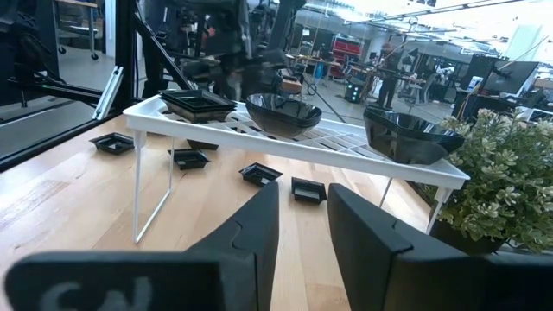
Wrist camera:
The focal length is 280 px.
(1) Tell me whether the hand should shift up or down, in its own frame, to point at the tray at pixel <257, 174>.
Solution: Down.
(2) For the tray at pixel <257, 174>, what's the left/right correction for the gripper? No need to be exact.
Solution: Left by 5 cm.
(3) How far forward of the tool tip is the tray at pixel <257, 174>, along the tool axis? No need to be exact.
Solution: About 37 cm.
